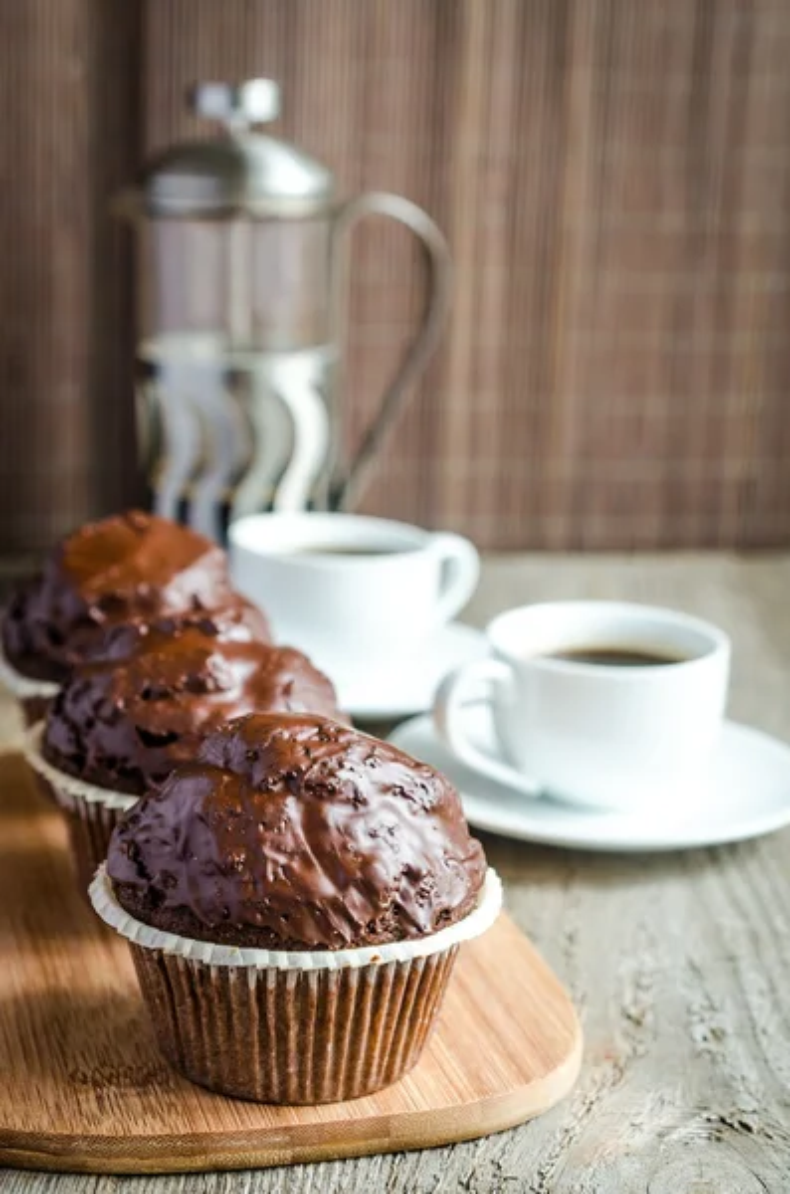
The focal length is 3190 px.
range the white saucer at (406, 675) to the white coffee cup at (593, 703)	15 cm.
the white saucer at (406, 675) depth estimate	101 cm.
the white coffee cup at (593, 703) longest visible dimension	8 cm.
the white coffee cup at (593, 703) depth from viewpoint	87 cm.
